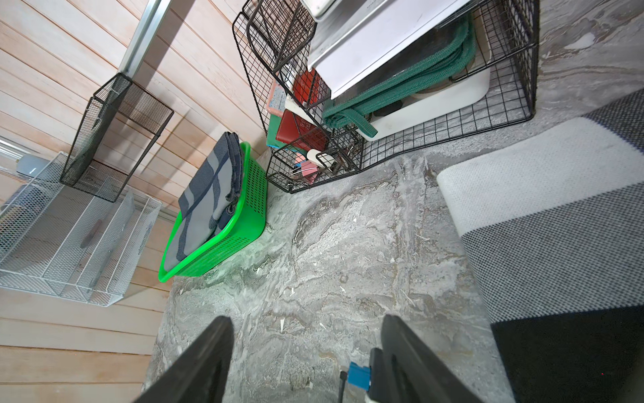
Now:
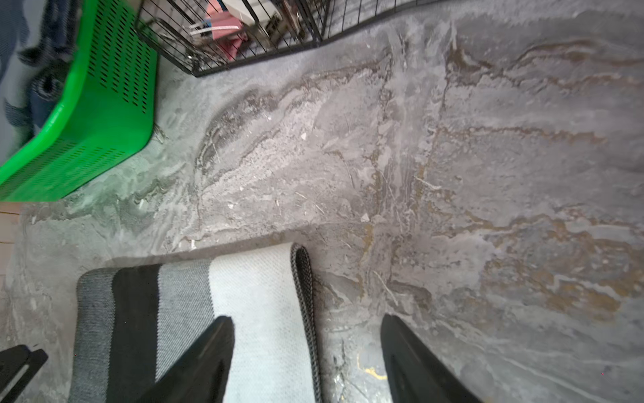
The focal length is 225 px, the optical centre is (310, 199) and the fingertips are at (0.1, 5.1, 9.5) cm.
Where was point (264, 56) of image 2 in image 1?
[329, 180]
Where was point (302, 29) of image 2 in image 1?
[349, 166]
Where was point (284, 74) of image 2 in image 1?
[341, 188]
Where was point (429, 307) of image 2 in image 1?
[432, 304]
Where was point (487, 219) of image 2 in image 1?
[454, 252]
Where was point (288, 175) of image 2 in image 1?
[348, 242]
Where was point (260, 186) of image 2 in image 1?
[331, 250]
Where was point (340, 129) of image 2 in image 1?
[374, 214]
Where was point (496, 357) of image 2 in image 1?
[469, 326]
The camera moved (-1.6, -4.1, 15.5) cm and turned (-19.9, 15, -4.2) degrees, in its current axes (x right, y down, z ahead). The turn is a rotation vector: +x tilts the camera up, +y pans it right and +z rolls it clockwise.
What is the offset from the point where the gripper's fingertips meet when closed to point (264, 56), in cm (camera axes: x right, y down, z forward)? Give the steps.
Match in image 1: (329, 180)
Lens distortion: small, but non-square pixels can throw off triangulation
Depth ≈ 23.9 cm
Right of the camera ≈ -4.9 cm
Down from the camera ≈ -14.1 cm
Offset = (right, down, depth) − fingertips = (-4.9, -14.1, 23.9) − (0.1, 5.1, 9.5) = (-5.0, -19.2, 14.4) cm
Between the fingers? no
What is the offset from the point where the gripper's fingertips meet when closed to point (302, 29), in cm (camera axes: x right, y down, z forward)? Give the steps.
Match in image 1: (349, 166)
Lens distortion: small, but non-square pixels can throw off triangulation
Depth ≈ 21.4 cm
Right of the camera ≈ -0.8 cm
Down from the camera ≈ -15.0 cm
Offset = (right, down, depth) − fingertips = (-0.8, -15.0, 21.4) − (0.1, 5.1, 9.5) = (-0.9, -20.1, 11.9) cm
Between the fingers? no
